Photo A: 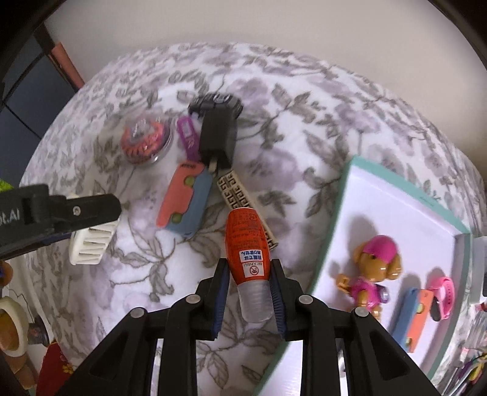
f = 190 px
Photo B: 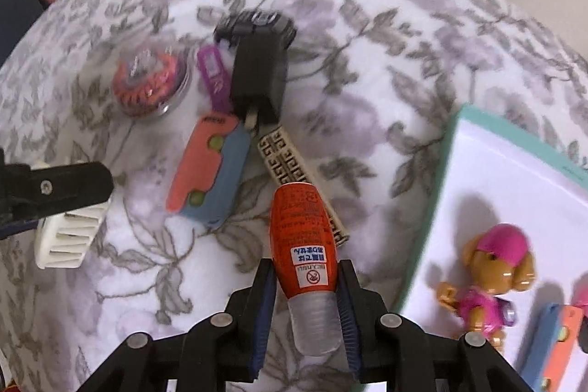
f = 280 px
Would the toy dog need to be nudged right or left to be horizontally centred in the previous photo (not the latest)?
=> Left
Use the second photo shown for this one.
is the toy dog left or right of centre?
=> Right
